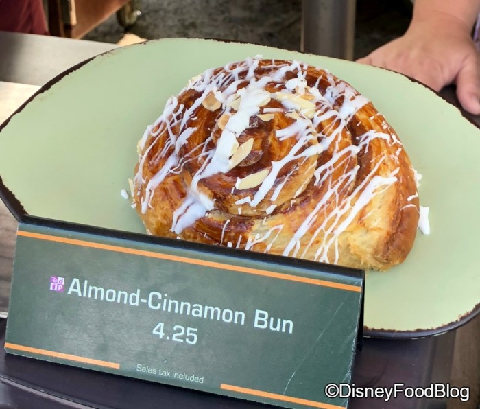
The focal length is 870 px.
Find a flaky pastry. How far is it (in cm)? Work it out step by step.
Pixel: (278, 168)
Endpoints: (140, 139), (416, 197)
Span in the image = sqrt((416 - 140)^2 + (197 - 139)^2) = 282 px
Actual span: about 13.1 cm
Depth = focal length * actual span / span in the image = 870 * 13.1 / 282 = 40.4 cm
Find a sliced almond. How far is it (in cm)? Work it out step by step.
Pixel: (252, 180)
Endpoints: (236, 187), (269, 171)
Span in the image = sqrt((269 - 236)^2 + (187 - 171)^2) = 37 px
Actual span: about 1.7 cm
Depth = focal length * actual span / span in the image = 870 * 1.7 / 37 = 40.0 cm
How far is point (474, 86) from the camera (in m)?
0.528
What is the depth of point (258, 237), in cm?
39.5
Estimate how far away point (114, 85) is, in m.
0.507
